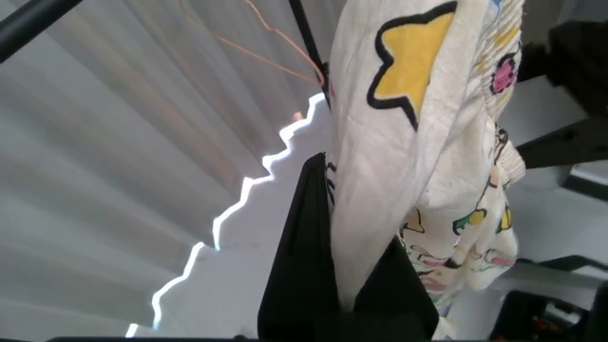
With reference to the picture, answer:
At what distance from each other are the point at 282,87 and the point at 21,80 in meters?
0.906

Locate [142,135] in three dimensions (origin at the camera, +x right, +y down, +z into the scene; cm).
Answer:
(-51.7, -11.9, 99.6)

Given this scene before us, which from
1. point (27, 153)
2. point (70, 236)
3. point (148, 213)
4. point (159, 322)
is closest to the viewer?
point (27, 153)

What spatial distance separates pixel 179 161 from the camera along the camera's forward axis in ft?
3.712

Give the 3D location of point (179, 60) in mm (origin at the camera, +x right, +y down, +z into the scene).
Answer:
(-397, -362, 995)

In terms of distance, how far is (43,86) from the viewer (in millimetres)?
766

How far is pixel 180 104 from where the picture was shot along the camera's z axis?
1.057 metres

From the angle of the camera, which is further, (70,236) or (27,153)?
(70,236)

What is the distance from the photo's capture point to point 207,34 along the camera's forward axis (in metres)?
1.042

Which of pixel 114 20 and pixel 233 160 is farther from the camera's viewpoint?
pixel 233 160

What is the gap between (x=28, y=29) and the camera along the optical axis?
40.9 centimetres

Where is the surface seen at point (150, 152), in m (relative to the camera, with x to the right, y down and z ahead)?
(-0.511, -0.066, 1.040)

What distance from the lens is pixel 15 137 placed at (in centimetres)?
76.1

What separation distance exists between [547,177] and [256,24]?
1225mm

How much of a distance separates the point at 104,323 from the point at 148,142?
2.294ft

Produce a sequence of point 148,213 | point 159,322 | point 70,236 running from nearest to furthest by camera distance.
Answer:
1. point 70,236
2. point 148,213
3. point 159,322

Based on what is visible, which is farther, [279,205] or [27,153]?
[279,205]

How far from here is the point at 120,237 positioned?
1.060m

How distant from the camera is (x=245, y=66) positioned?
1.206 metres

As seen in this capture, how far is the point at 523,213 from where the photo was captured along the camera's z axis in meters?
1.077

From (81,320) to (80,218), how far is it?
1.292 ft

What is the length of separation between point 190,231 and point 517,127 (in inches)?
55.90

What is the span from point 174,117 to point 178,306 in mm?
817
